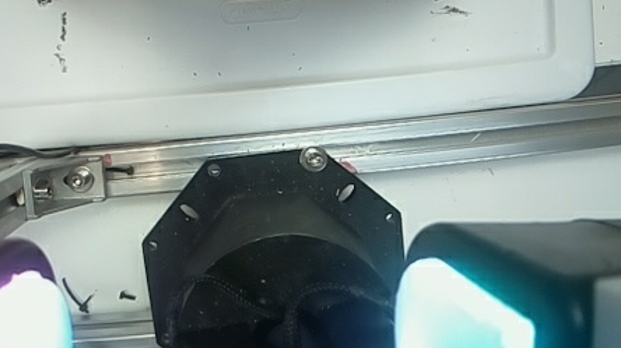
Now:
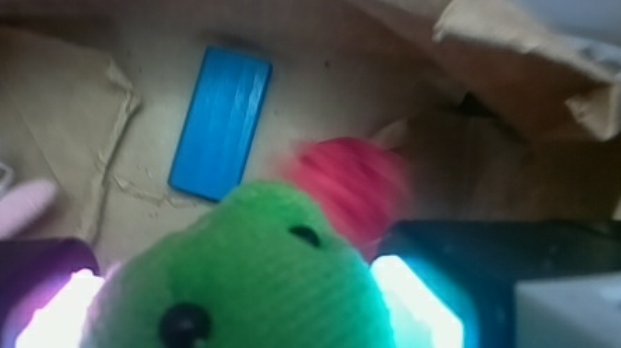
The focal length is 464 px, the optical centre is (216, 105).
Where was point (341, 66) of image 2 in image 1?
out of view
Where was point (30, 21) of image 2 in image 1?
out of view
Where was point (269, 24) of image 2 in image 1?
out of view
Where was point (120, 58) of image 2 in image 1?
out of view
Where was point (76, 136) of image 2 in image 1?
out of view
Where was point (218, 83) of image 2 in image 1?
out of view
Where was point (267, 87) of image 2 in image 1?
out of view
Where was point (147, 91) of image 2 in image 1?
out of view
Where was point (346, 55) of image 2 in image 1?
out of view
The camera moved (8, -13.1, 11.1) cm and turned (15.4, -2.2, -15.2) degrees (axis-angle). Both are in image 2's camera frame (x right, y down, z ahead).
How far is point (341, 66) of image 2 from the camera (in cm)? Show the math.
Same point in image 1: out of view, so can't triangulate
Depth by eye ≈ 20.6 cm
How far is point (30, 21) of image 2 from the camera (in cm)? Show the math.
Same point in image 1: out of view, so can't triangulate
Depth by eye ≈ 21.8 cm
